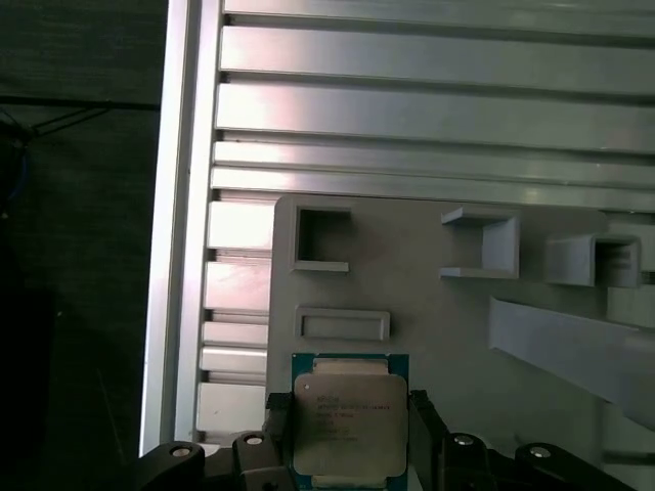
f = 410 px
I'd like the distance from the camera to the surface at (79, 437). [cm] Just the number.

109.9

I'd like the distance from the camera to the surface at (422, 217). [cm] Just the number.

26.2

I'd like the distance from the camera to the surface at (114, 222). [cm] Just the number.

112.9

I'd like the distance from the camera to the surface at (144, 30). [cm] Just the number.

116.1

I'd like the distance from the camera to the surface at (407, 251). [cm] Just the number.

26.1

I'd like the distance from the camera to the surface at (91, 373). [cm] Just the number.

110.3

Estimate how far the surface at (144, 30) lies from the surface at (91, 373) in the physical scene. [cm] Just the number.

98.4

